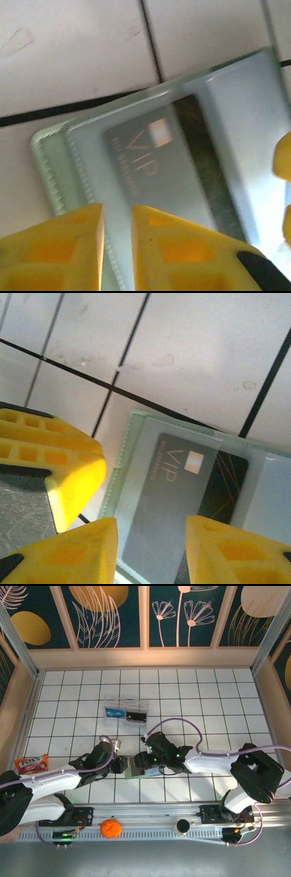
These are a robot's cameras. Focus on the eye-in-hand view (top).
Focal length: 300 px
Question: What distance lies between the black card @ (198, 142) and the tips of the gripper, in cm?
Answer: 6.4 cm

Question: From fingertips to the grey VIP credit card @ (163, 172), what's the distance, in cm?
Answer: 4.2 cm

